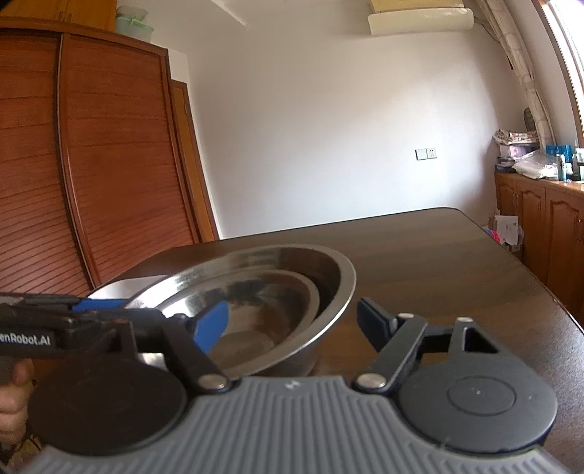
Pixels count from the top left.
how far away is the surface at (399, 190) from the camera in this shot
193.6cm.
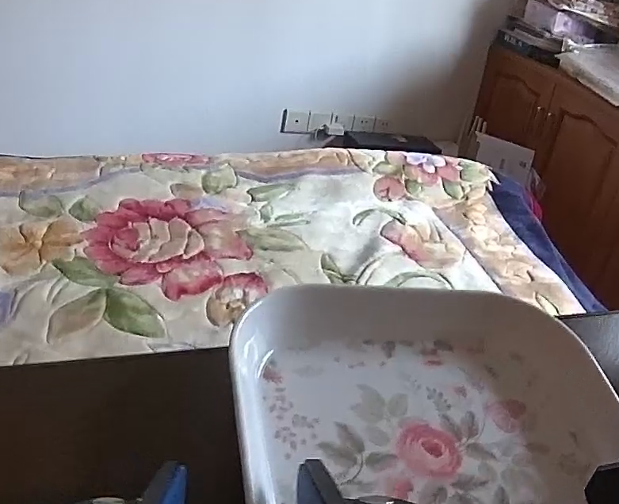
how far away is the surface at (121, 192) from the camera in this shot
100.9cm.
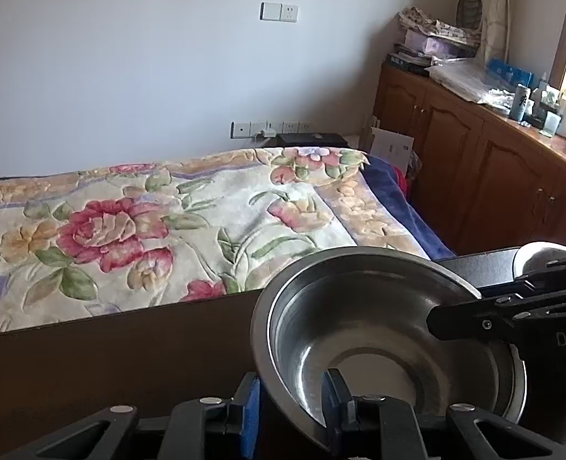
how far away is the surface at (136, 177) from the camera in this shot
107.2cm.
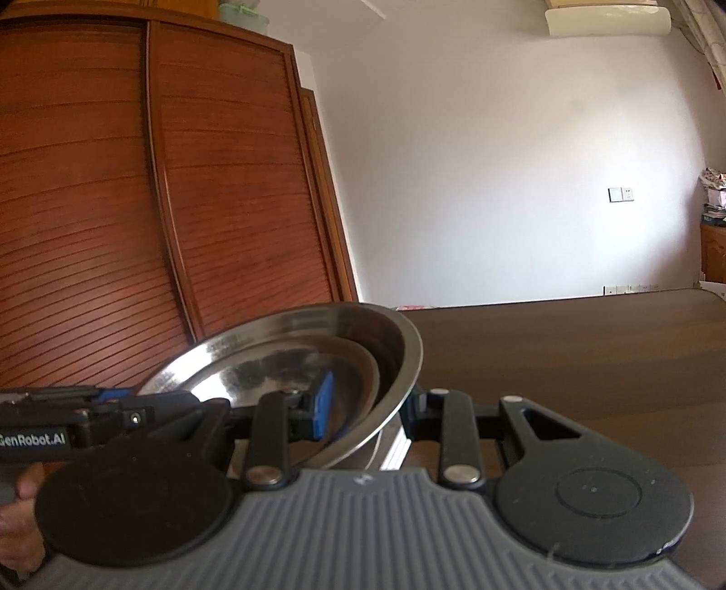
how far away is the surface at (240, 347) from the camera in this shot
20.6cm.
